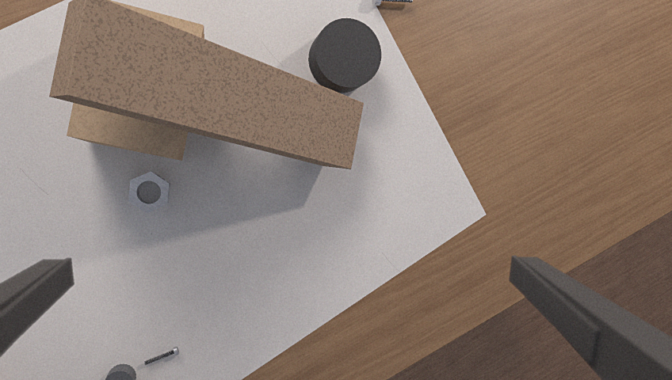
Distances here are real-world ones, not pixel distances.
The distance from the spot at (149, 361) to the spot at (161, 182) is 16 cm.
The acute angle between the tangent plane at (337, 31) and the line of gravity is 90 deg.
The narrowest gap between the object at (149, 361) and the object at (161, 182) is 13 cm.
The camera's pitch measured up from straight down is 14 deg.
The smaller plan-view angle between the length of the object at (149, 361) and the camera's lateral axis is 18 deg.
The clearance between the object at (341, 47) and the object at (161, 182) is 17 cm.
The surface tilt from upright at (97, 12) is 61 deg.
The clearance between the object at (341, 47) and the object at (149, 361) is 28 cm.
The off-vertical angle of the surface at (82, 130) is 90 deg.
